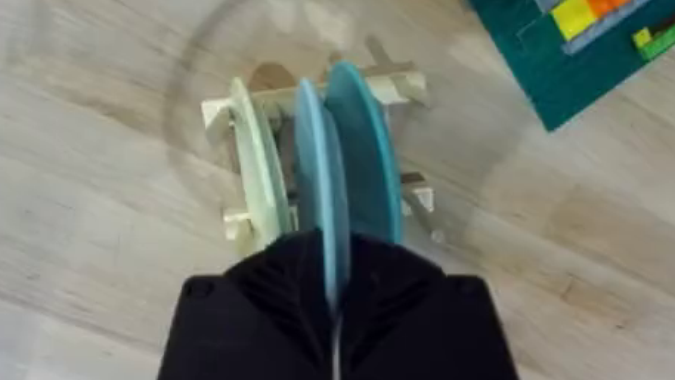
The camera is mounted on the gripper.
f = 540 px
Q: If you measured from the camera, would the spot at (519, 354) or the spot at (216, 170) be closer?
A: the spot at (216, 170)
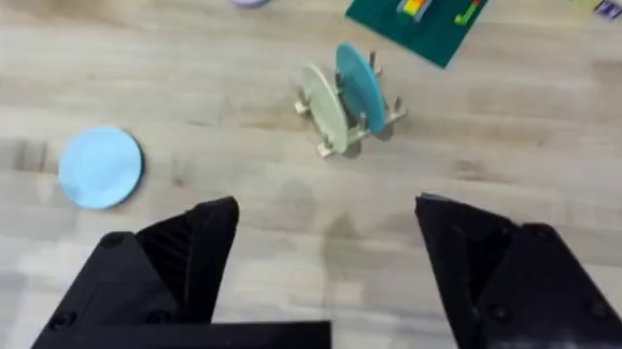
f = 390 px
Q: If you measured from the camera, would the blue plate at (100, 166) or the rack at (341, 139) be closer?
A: the rack
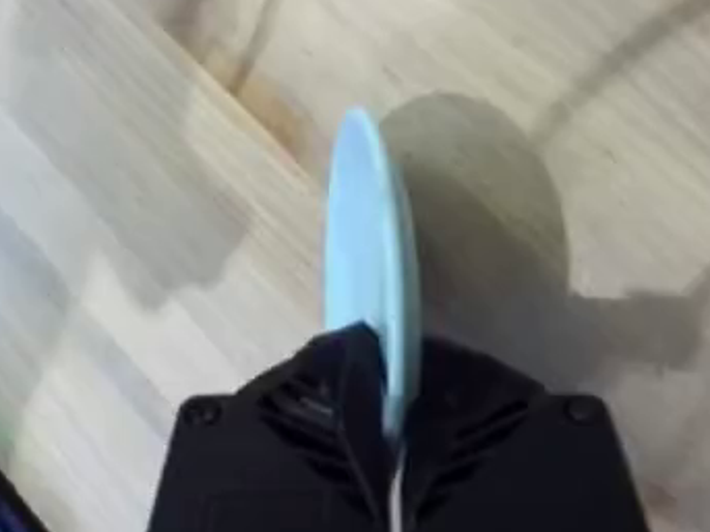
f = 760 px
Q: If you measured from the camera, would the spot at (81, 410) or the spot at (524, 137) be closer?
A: the spot at (524, 137)
